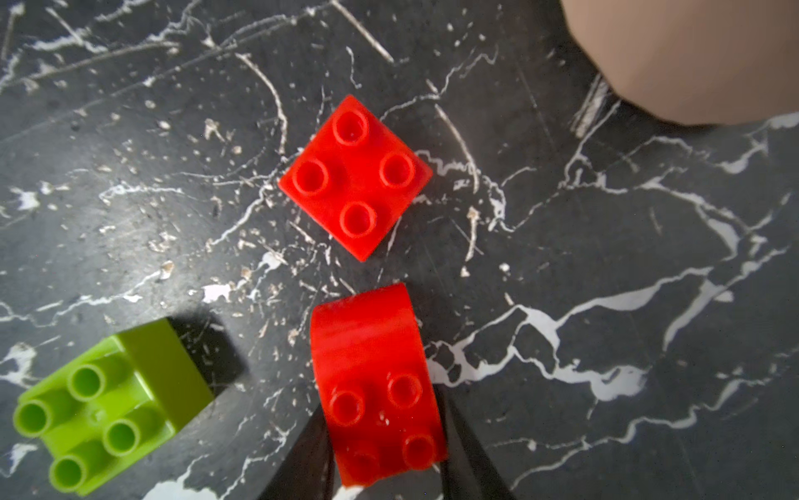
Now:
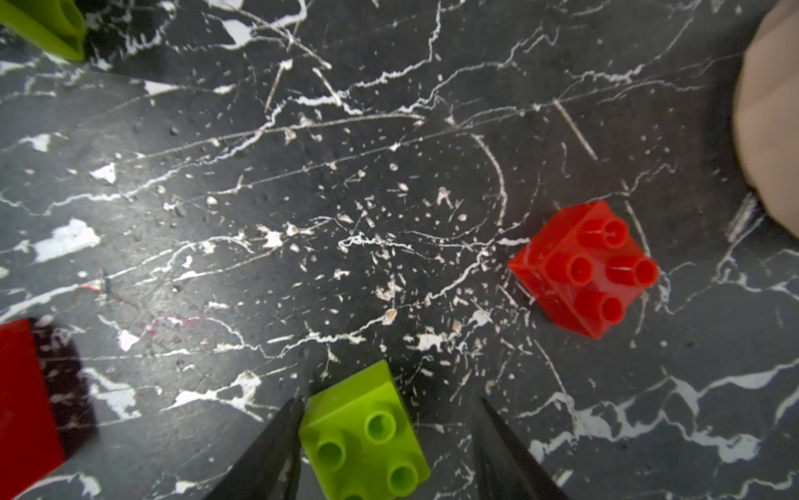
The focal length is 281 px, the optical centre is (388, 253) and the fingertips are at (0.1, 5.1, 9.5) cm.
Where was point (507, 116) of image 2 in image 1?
[275, 26]
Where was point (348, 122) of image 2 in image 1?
[93, 61]
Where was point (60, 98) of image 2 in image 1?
out of view
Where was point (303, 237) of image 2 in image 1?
[60, 193]
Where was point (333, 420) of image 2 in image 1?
[53, 381]
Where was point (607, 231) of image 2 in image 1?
[345, 127]
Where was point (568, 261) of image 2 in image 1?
[295, 169]
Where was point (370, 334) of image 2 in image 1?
[148, 291]
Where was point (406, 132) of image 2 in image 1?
[159, 63]
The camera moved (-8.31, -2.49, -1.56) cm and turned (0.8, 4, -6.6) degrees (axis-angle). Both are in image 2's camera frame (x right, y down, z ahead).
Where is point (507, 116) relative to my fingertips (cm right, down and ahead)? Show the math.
In image 1: (275, 26)
Lens distortion: small
With the camera's turn undone = (275, 26) rotated by (-0.8, -4, 6.6) degrees = (281, 14)
Disparity in x = 281 − 507 = -226 px
Pixels from centre = 281 − 388 = -107 px
Depth = (focal length × move right − pixels from centre × move ahead) / disparity = (281 × (-8.31) − (-107) × (-1.56)) / (-226) = (-2335.11 − 166.92) / (-226) = -2502.03 / (-226) = 11.1 cm
Right of the camera ≈ 4.7 cm
Down from the camera ≈ -5.1 cm
From the fingertips = (right, down, depth) − fingertips = (4.7, -5.1, 11.1) − (0.1, 5.1, 9.5) = (4.6, -10.2, 1.6) cm
Is that point where the fingertips would close? no
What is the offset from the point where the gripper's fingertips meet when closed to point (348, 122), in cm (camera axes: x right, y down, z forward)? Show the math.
In image 1: (93, 61)
Lens distortion: small
With the camera's turn undone = (93, 61) rotated by (-0.8, -4, 6.6) degrees = (79, 16)
Disparity in x = 79 − 348 = -269 px
Pixels from centre = 79 − 388 = -309 px
Depth = (focal length × move right − pixels from centre × move ahead) / disparity = (281 × (-8.31) − (-309) × (-1.56)) / (-269) = (-2335.11 − 482.04) / (-269) = -2817.15 / (-269) = 10.5 cm
Right of the camera ≈ -1.5 cm
Down from the camera ≈ -4.6 cm
From the fingertips = (right, down, depth) − fingertips = (-1.5, -4.6, 10.5) − (0.1, 5.1, 9.5) = (-1.6, -9.7, 1.0) cm
Is that point where the fingertips would close? no
